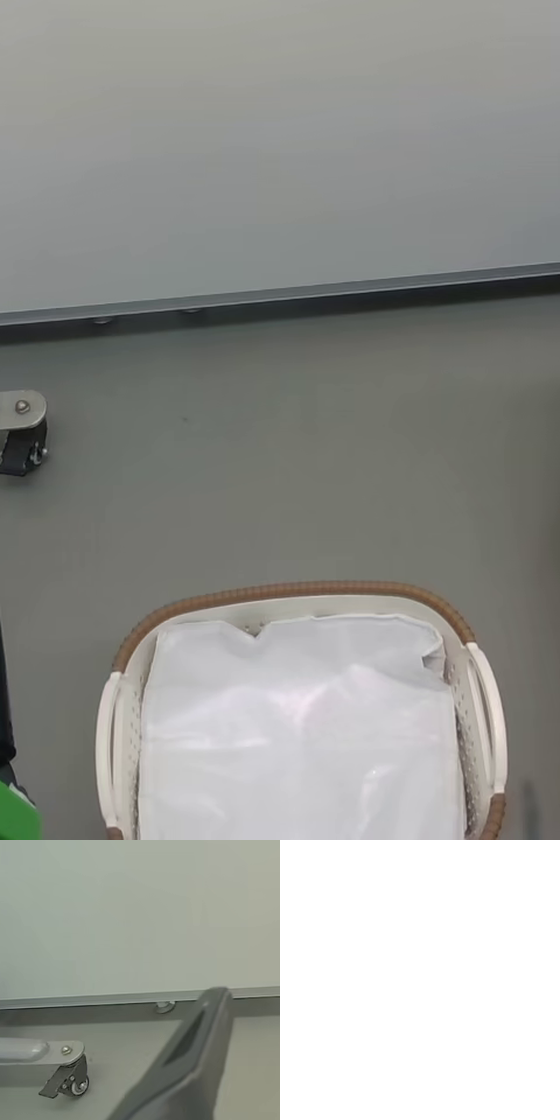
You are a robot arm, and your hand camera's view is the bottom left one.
camera-to-spot at pixel [258, 865] distance: 62.0 centimeters.
measured distance the spot at pixel [186, 847] to the spot at pixel [277, 935]: 17.8 centimeters.
3D distance between the spot at pixel [268, 1032] and the spot at pixel [270, 1076]: 9.6 centimeters.
3D distance between the spot at pixel [43, 922] and the spot at pixel [164, 1106]: 74.7 centimeters.
measured depth of the spot at pixel [186, 847]: 64.1 centimeters.
depth of the spot at pixel [43, 922]: 80.7 centimeters.
the spot at pixel [277, 935] depth estimate: 67.4 centimeters.
